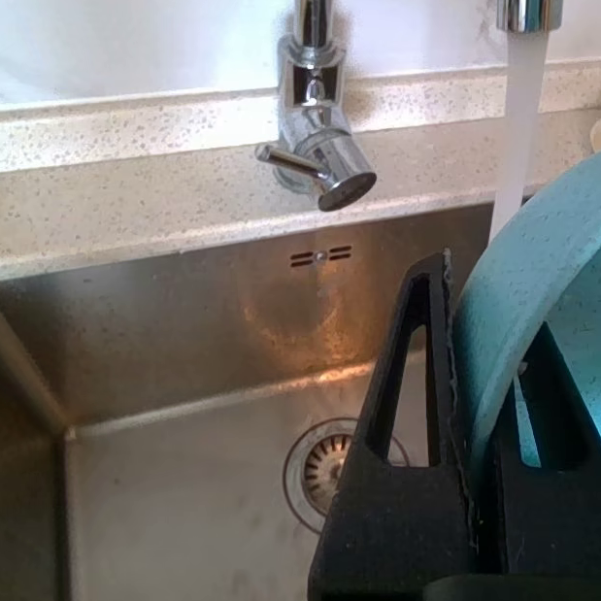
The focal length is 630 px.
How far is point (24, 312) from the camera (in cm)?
44.2
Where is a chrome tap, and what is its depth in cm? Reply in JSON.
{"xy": [322, 169], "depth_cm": 40.6}
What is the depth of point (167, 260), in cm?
44.9
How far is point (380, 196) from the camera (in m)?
0.492
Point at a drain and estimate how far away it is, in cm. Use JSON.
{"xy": [318, 450], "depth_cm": 58.1}
